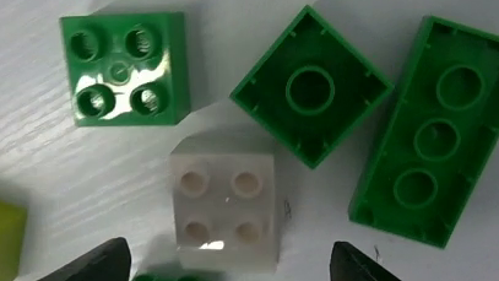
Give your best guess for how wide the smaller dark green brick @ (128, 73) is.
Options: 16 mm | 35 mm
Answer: 35 mm
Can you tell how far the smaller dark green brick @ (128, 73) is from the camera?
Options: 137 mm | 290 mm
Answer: 137 mm
